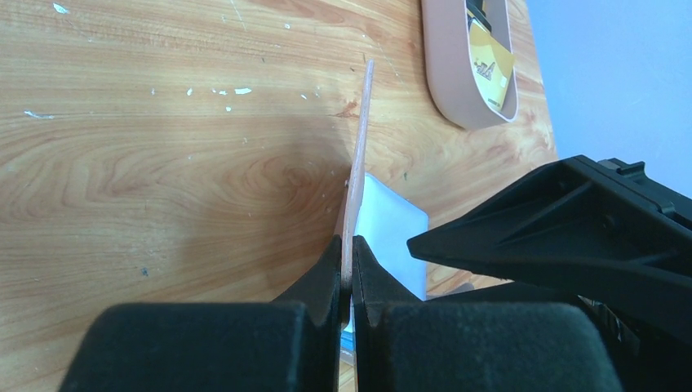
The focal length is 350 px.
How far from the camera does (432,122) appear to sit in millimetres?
300

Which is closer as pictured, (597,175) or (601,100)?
(597,175)

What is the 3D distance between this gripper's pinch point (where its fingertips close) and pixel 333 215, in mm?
54

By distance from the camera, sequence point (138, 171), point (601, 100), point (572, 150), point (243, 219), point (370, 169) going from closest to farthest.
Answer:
1. point (138, 171)
2. point (243, 219)
3. point (370, 169)
4. point (601, 100)
5. point (572, 150)

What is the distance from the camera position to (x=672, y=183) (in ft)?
1.806

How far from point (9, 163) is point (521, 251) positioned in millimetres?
176

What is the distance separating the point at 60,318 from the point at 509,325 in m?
0.134

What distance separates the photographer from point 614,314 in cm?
14.5

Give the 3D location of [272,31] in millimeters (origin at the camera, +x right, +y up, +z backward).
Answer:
(-43, 90, -188)

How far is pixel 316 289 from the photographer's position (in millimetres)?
89

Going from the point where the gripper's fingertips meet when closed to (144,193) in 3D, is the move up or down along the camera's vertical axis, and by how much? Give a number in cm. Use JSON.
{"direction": "up", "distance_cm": 2.1}

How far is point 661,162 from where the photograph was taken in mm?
555

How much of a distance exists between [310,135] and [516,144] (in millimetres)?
344

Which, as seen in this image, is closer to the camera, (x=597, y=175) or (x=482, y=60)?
(x=597, y=175)

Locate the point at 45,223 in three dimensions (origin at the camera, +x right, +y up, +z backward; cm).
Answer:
(-9.8, -0.8, -11.1)

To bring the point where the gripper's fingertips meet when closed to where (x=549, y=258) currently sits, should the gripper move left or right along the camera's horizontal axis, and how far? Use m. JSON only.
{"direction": "right", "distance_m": 0.070}

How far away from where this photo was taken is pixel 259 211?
0.548 ft

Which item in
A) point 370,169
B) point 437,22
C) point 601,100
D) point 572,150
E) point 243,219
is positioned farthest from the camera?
point 572,150

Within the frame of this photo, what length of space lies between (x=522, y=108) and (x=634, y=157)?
251 mm

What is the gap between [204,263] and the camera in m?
0.145

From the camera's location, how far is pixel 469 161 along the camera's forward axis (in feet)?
1.121

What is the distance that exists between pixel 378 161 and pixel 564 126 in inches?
21.51

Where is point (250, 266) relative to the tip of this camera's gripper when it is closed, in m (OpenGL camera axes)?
(-0.045, -0.012, -0.011)

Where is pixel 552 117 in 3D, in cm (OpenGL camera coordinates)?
(36.5, 15.0, -63.5)

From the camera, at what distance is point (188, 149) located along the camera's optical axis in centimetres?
14.7

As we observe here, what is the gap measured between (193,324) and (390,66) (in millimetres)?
261
